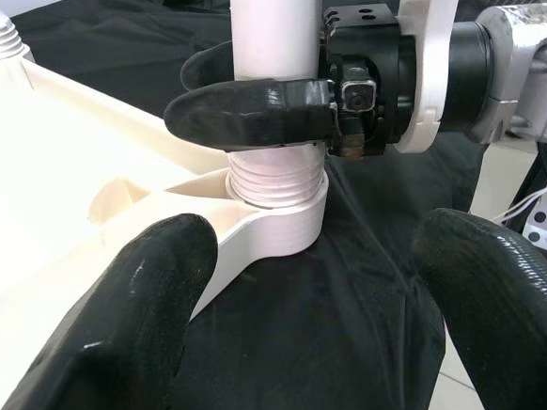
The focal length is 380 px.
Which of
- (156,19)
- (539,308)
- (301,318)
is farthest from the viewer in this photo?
(156,19)

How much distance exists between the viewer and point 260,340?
168mm

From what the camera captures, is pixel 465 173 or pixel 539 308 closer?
pixel 539 308

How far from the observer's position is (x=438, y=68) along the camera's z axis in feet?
0.470

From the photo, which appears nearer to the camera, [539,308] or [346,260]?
[539,308]

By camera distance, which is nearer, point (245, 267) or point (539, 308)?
point (539, 308)

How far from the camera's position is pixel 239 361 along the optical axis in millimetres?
162

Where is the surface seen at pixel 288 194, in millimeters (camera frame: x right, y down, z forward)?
(7, -5, 186)

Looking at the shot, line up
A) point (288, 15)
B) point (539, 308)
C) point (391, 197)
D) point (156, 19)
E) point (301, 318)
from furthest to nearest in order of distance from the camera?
point (156, 19)
point (391, 197)
point (301, 318)
point (288, 15)
point (539, 308)

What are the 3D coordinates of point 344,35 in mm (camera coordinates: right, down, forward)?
(27, -65, 144)

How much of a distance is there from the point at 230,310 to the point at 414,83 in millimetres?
129

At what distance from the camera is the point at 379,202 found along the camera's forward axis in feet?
0.770

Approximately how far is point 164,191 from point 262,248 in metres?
0.059

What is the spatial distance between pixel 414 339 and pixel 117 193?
17.1 cm

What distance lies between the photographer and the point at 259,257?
0.204m

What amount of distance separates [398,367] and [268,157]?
108mm

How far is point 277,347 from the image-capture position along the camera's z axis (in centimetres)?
16.6

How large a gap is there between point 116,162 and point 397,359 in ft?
0.689

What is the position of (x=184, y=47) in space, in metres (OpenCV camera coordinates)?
(-0.097, -0.171, 0.410)

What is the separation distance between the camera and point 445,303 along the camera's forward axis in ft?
0.273

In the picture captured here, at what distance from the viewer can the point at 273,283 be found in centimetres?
19.1

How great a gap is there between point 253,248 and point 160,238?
0.400 ft

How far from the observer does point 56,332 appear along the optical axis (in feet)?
0.193
